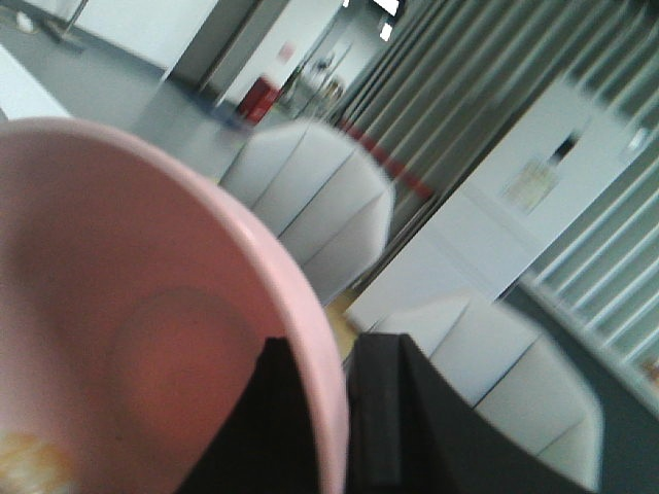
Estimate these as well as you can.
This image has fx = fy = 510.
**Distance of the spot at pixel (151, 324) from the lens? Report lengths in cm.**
15.8

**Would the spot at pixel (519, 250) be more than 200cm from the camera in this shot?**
Yep.

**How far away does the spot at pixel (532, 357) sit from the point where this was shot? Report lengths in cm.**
97.4

